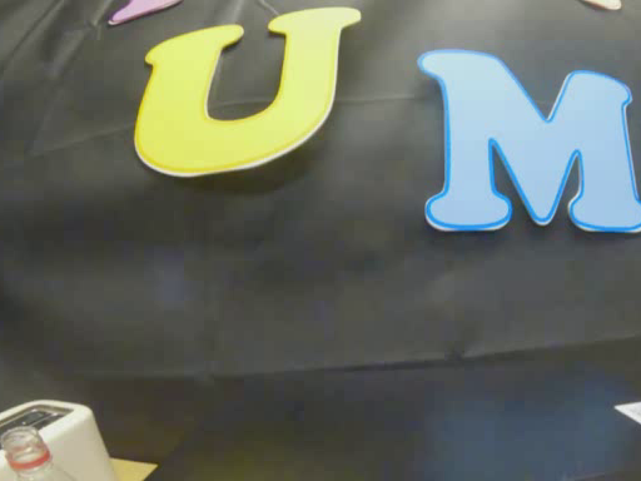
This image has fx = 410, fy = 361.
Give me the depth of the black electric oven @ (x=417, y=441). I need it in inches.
I'd say 8 inches.
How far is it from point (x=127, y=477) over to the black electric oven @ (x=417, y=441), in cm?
About 50 centimetres.
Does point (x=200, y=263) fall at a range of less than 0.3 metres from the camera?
No
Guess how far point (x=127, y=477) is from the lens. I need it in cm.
The depth is 45 centimetres.
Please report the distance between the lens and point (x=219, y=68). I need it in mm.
That's 575 millimetres.
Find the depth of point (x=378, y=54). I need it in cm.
The depth is 55 centimetres.
